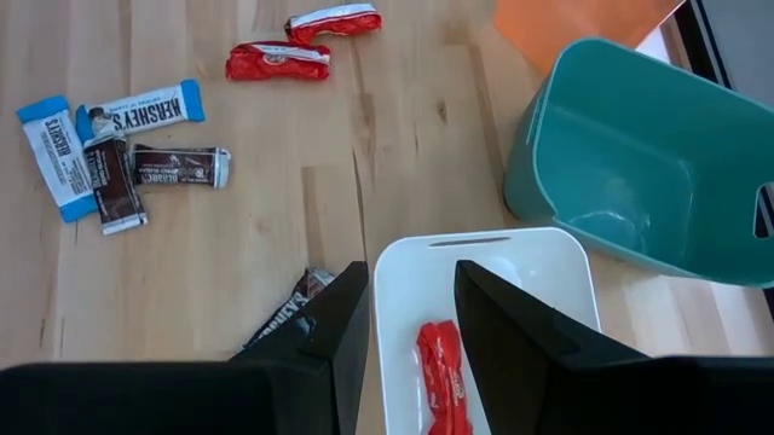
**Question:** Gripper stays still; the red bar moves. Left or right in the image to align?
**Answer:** left

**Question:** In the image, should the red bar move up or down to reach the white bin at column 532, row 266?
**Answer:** up

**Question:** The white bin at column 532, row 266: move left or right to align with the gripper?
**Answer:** left

